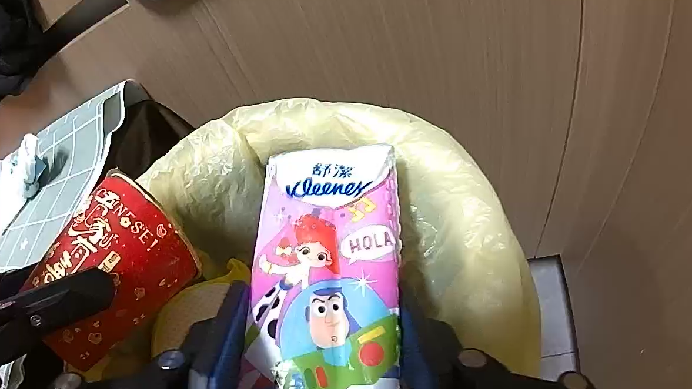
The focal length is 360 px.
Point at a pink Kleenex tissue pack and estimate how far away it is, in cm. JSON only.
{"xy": [318, 383], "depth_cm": 9.0}
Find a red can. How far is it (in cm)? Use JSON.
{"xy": [119, 232], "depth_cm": 13.9}
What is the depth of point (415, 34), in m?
0.25
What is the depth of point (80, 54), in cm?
28.8
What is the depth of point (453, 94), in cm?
28.9
